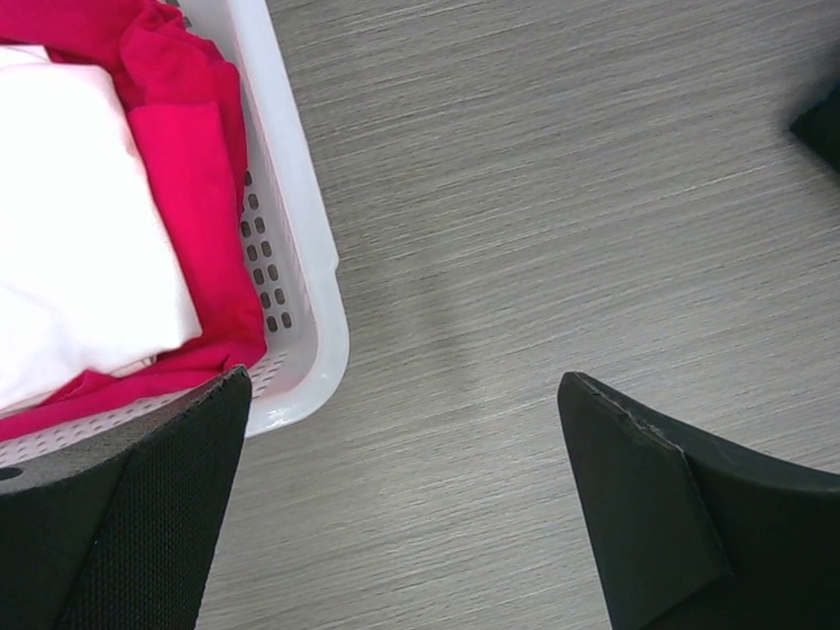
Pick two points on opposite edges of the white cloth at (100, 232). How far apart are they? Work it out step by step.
Actual size ≈ 16.6 cm
Opposite edges: (100, 68), (100, 372)
Size in the image = 372 − 68 = 304 px
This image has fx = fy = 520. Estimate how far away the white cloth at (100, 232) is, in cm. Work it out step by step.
Distance from the camera = focal length × actual size ÷ size in the image = 520 × 16.6 ÷ 304 = 28.4 cm
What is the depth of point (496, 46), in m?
0.336
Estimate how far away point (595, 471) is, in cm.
12.4
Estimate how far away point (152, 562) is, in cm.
9.3
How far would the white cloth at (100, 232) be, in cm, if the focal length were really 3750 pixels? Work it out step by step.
Distance from the camera = focal length × actual size ÷ size in the image = 3750 × 16.6 ÷ 304 = 204.8 cm
